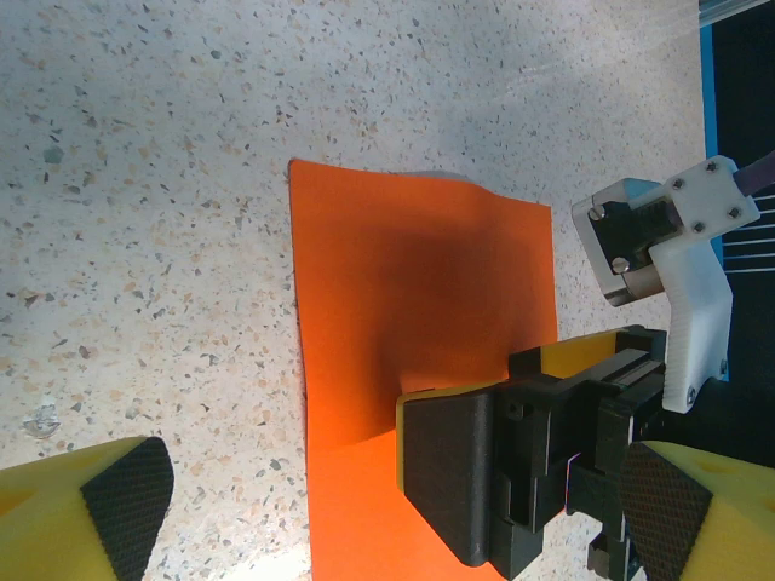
Input: Am I, at my fingertips, closer than 0.2m to the thin bright orange paper sheet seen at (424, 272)? Reply YES or NO.
Output: YES
